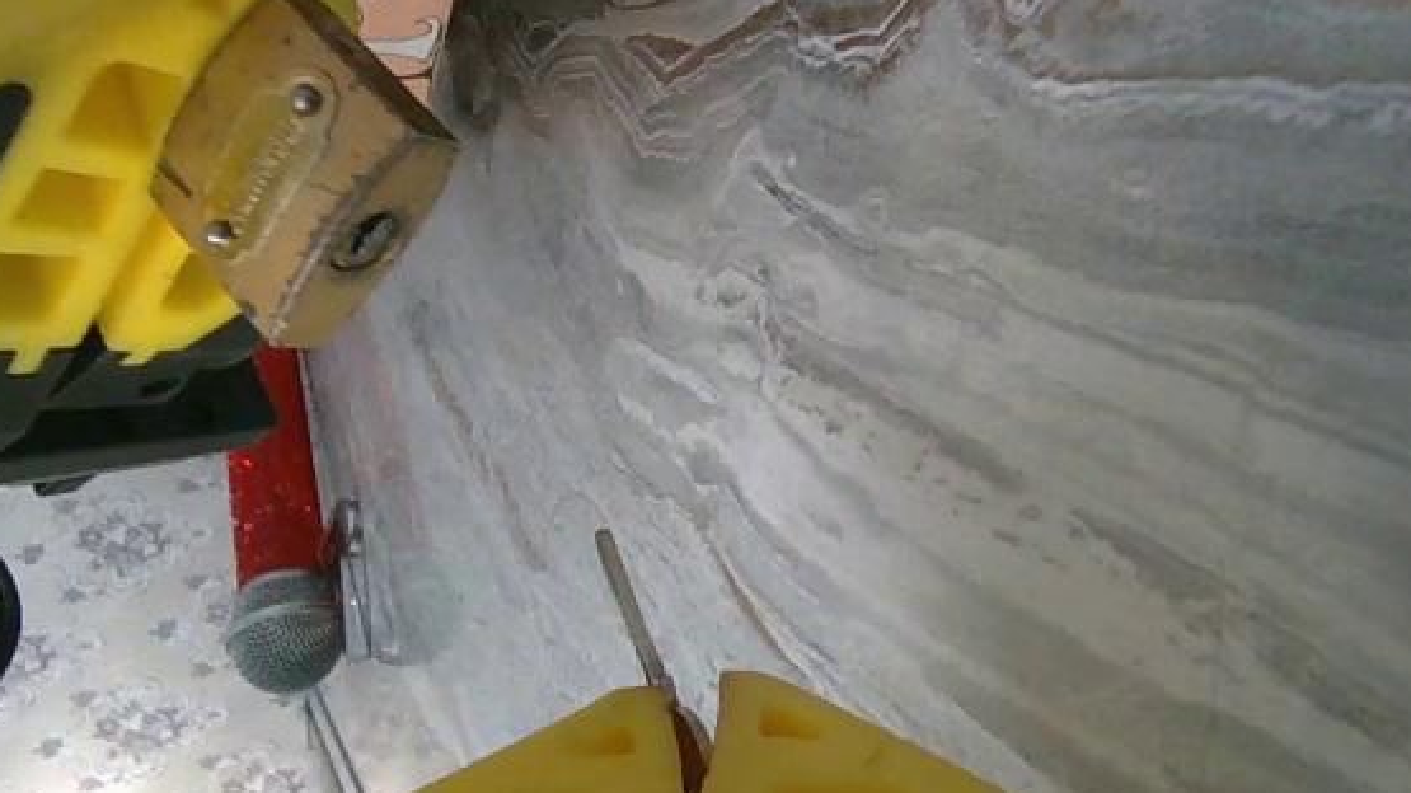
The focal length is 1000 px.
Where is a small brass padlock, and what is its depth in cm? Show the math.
Pixel: (301, 171)
Edges: (201, 76), (389, 265)
Size in the image = √((389 - 201)² + (265 - 76)²) = 267 px
Physical size ≈ 2.8 cm
Depth = focal length × physical size / size in the image = 1000 × 2.8 / 267 = 10.5 cm
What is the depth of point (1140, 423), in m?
0.08
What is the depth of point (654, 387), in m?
0.16
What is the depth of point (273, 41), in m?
0.10
